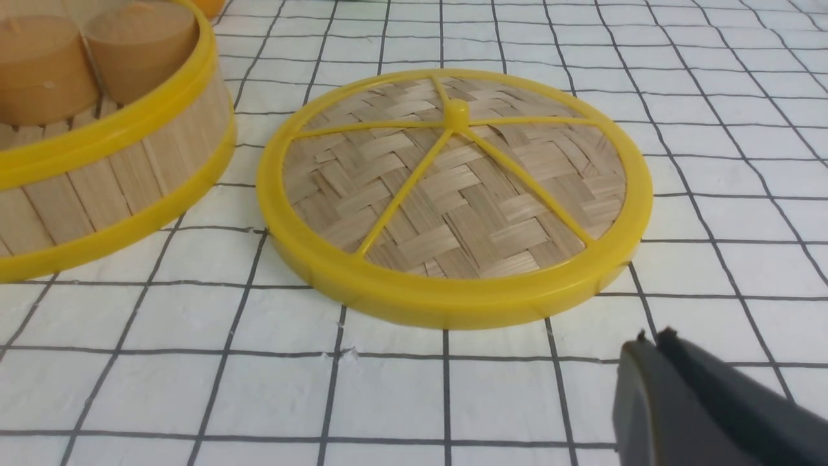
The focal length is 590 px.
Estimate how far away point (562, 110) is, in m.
0.369
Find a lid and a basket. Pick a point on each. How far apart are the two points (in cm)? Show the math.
Lid: pixel (504, 175), depth ≈ 31.7 cm
Basket: pixel (455, 186), depth ≈ 31.1 cm
Gap across the image ≈ 2.8 cm
Depth gap = 31.7 - 31.1 = 0.6 cm
Straight-line distance = √(gap across the image² + depth gap²) = √(2.8² + 0.6²) = 2.9 cm
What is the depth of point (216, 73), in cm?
35.7
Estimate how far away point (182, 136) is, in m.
0.327
